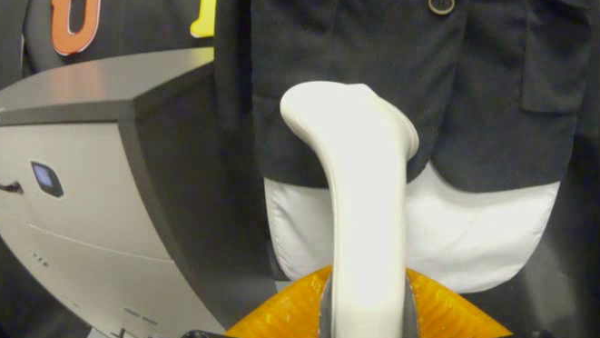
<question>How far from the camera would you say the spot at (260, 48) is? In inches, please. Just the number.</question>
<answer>9.4</answer>
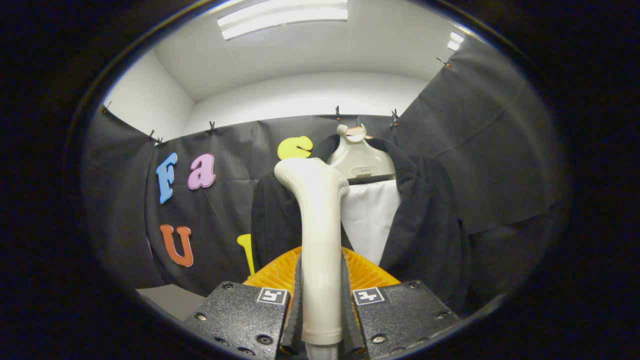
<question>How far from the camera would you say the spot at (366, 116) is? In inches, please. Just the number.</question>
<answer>37.2</answer>
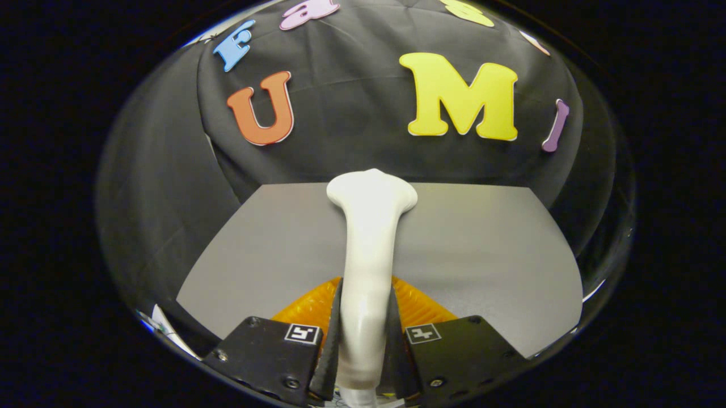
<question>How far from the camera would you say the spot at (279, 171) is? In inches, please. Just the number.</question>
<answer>25.3</answer>
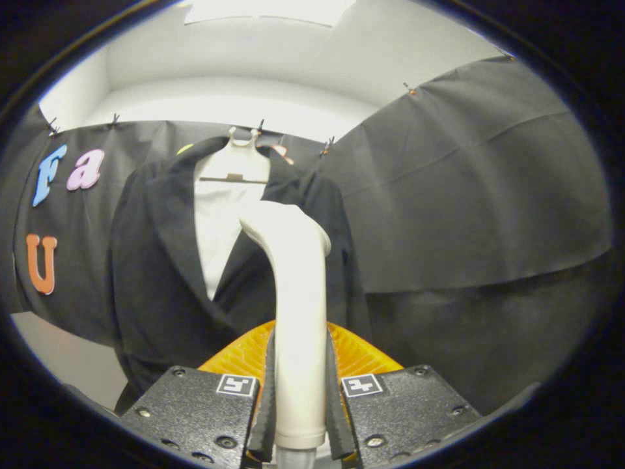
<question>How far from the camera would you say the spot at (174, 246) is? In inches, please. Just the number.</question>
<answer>8.9</answer>
